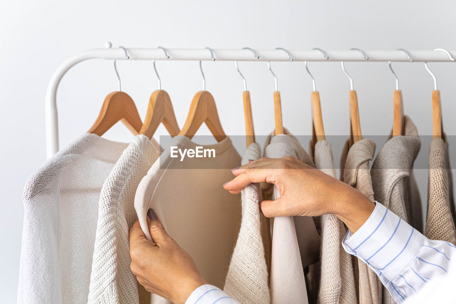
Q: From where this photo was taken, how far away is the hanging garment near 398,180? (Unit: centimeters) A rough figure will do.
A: The hanging garment near 398,180 appears at a camera distance of 72 cm.
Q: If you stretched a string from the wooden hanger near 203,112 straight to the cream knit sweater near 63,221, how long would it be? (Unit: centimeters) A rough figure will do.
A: The straight-line distance between the wooden hanger near 203,112 and the cream knit sweater near 63,221 is 30 cm.
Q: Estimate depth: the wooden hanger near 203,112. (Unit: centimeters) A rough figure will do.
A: The camera is separated from the wooden hanger near 203,112 by 83 cm.
